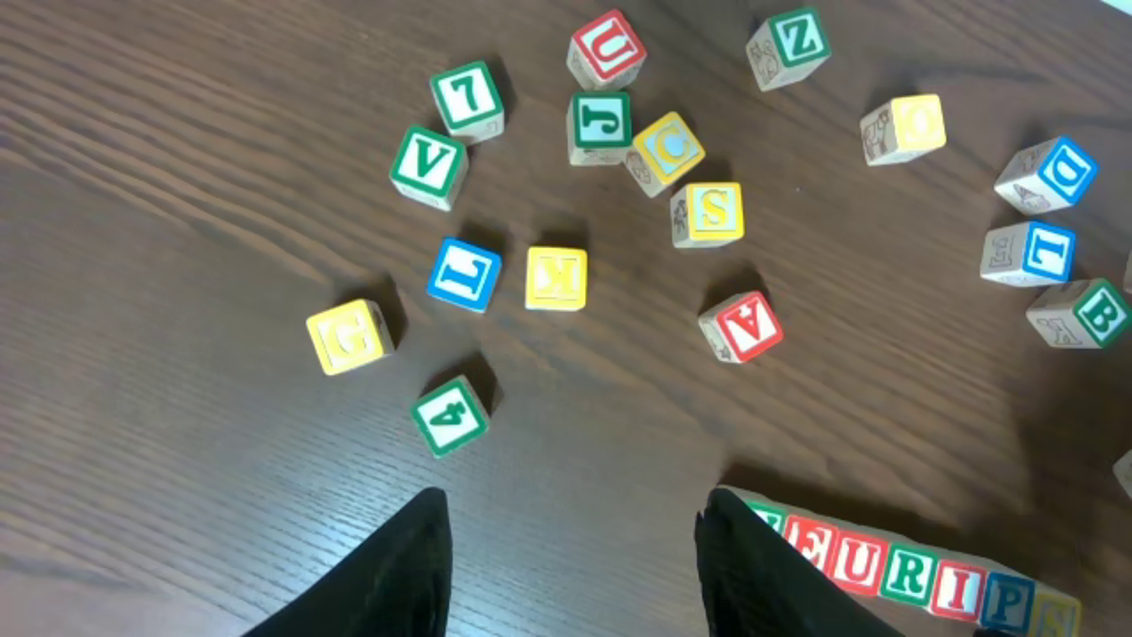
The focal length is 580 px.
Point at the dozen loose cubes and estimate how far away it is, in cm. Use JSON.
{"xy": [558, 280], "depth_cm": 29.3}
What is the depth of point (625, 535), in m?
0.323
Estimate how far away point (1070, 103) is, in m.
0.362
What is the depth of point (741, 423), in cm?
33.2
